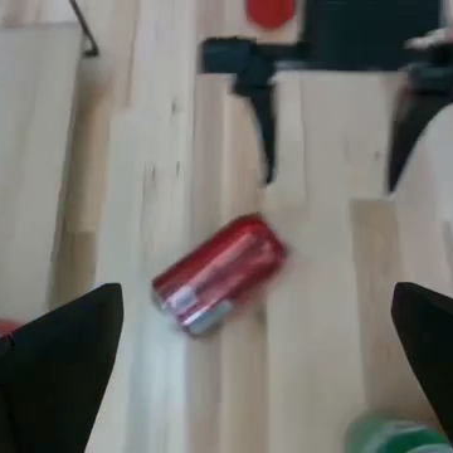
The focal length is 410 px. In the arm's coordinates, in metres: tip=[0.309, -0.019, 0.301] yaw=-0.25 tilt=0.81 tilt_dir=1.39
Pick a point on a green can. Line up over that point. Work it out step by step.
Green can: pixel (415, 436)
Spot straight below the gripper: (256, 392)
Error right in the image: about 0.097 m
Error up in the image: about -0.035 m
Image right, in the arm's axes = (cos(yaw), sin(yaw)) = (cos(-0.25), sin(-0.25)) = (0.969, -0.247)
Image up, in the arm's axes = (-sin(yaw), cos(yaw)) = (0.247, 0.969)
Move = error right * image right + error up * image up = 0.097 * (0.969, -0.247) + (-0.035) * (0.247, 0.969) = (0.085, -0.058) m
New position = tip + move = (0.309, -0.019) + (0.085, -0.058) = (0.394, -0.077) m
Distance to move = sqrt(0.085^2 + (-0.058)^2) = 0.103 m
Lined up to begin with (within 0.02 m)? 0.103 >= 0.02, so no
